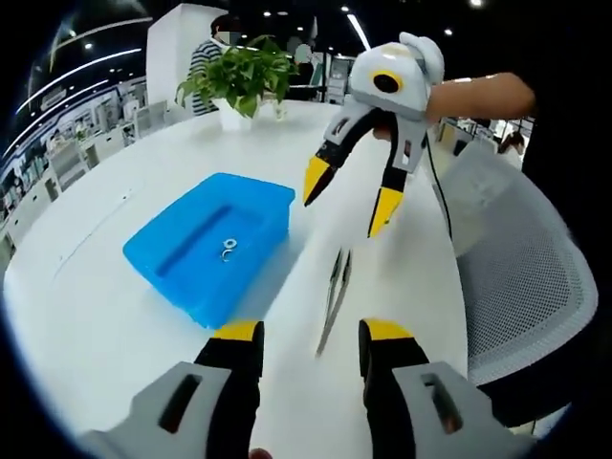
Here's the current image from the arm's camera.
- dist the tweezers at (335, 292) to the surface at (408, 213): 0.201 m.
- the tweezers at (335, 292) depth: 0.190 m.
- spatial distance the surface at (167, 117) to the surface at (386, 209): 2.798 m.
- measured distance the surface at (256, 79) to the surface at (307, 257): 0.539 m.
